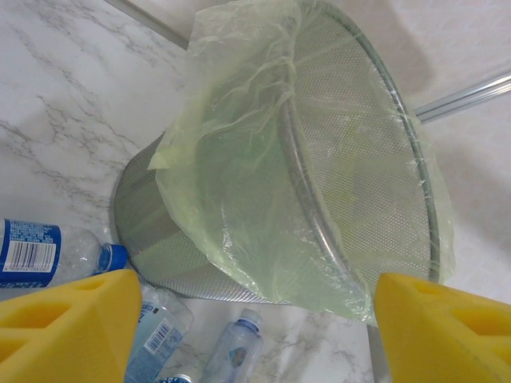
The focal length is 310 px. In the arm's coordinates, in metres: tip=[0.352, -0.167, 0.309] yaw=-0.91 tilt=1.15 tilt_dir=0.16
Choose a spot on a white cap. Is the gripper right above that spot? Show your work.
White cap: at (249, 315)
Where the gripper would land: (20, 310)
Offset right in the picture ≈ 0.284 m
Offset up in the picture ≈ 0.006 m
Picture right, in the arm's axes = (cos(yaw), sin(yaw)) = (cos(-0.91), sin(-0.91)) = (0.614, -0.790)
Picture up, in the arm's axes = (-sin(yaw), cos(yaw)) = (0.790, 0.614)
Move = offset right × picture right + offset up × picture up = 0.284 × (0.614, -0.790) + 0.006 × (0.790, 0.614) = (0.179, -0.221) m
Target = tip + move = (0.352, -0.167) + (0.179, -0.221) = (0.531, -0.388) m
Distance to move = √(0.179² + (-0.221)²) = 0.284 m
Lined up (within 0.02 m)? 0.284 ≥ 0.02, so no
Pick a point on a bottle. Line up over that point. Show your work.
Bottle: at (238, 347)
Where the gripper would land: (20, 310)
Offset right in the picture ≈ 0.270 m
Offset up in the picture ≈ -0.037 m
Picture right, in the arm's axes = (cos(yaw), sin(yaw)) = (cos(-0.91), sin(-0.91)) = (0.614, -0.790)
Picture up, in the arm's axes = (-sin(yaw), cos(yaw)) = (0.790, 0.614)
Move = offset right × picture right + offset up × picture up = 0.270 × (0.614, -0.790) + (-0.037) × (0.790, 0.614) = (0.137, -0.236) m
Target = tip + move = (0.352, -0.167) + (0.137, -0.236) = (0.489, -0.403) m
Distance to move = √(0.137² + (-0.236)²) = 0.273 m
Lined up to begin with (within 0.02 m)? 0.273 ≥ 0.02, so no
